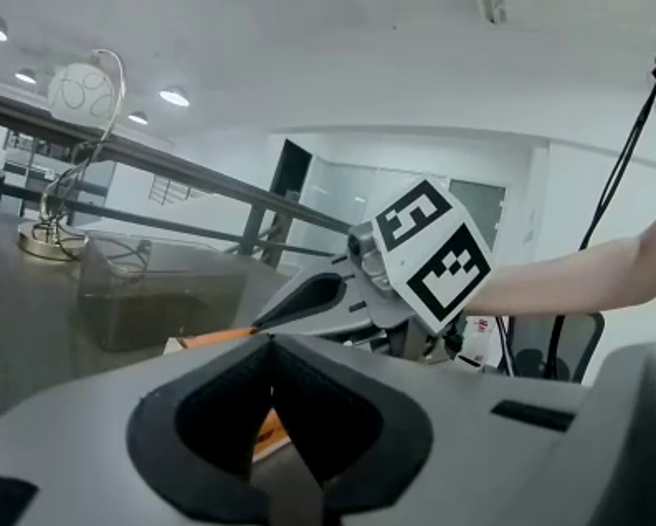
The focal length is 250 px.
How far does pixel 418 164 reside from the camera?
13.062 feet

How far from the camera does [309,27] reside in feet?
8.002

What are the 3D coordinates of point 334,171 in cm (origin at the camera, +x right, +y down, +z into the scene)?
(17.8, -185.7, 490.6)

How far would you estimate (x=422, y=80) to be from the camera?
2165 mm

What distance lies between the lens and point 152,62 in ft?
9.715

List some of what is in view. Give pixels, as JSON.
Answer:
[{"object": "pack", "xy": [268, 427]}]

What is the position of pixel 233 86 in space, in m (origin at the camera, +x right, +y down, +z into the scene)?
(-1.607, -3.162, 3.552)

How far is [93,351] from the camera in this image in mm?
183

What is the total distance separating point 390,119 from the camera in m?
2.372

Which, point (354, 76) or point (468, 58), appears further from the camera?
point (354, 76)

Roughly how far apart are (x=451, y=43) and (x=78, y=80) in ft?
10.390

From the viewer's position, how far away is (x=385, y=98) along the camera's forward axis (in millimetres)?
2374

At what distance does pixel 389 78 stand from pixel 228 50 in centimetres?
269.2

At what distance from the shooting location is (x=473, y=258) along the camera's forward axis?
157 mm

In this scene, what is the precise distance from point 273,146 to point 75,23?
14.145ft

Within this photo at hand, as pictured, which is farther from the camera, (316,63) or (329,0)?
(316,63)

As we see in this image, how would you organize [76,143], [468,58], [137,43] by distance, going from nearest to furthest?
1. [76,143]
2. [468,58]
3. [137,43]

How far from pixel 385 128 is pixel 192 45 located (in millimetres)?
3465
